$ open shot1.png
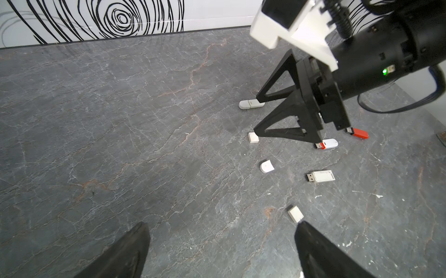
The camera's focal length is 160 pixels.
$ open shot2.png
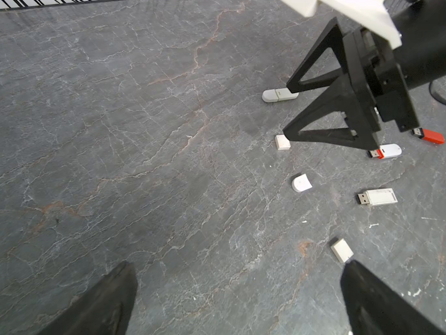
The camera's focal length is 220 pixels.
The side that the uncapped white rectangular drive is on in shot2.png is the right.
